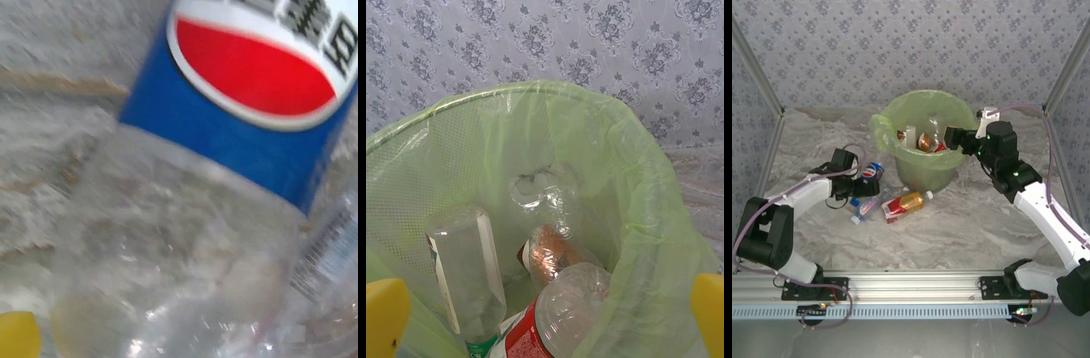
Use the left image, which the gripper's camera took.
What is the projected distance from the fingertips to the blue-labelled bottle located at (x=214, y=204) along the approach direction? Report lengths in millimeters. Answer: The blue-labelled bottle located at (x=214, y=204): 48 mm.
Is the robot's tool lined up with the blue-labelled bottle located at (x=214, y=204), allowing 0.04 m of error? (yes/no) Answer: Yes.
